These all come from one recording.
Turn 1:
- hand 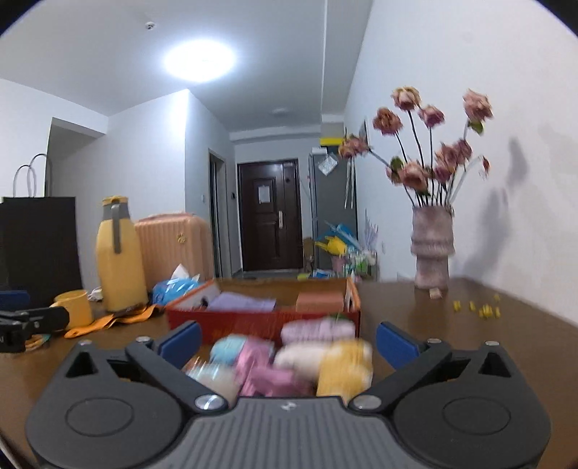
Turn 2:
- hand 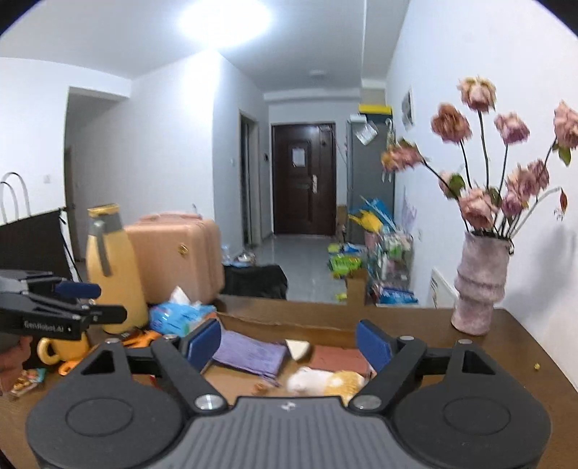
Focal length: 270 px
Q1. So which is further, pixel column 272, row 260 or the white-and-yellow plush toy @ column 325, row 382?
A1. It would be pixel column 272, row 260.

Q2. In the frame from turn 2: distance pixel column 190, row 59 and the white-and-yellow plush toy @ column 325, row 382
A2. It's about 136.3 inches.

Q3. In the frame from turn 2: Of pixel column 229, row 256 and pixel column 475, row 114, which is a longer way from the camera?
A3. I think pixel column 229, row 256.

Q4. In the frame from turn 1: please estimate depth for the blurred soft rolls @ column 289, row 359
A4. It's 11.7 inches away.

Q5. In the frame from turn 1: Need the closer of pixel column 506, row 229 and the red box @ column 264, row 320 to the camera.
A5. The red box @ column 264, row 320 is closer.

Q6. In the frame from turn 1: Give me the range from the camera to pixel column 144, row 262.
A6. The depth is 29.1 inches.

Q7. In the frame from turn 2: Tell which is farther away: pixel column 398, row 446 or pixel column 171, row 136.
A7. Pixel column 171, row 136, I'd say.

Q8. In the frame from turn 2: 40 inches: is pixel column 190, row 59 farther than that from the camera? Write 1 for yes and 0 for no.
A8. 1

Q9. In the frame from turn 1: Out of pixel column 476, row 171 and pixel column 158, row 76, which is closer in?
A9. Pixel column 476, row 171, it seems.

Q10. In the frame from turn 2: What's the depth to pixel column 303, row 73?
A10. 126.7 inches, roughly.

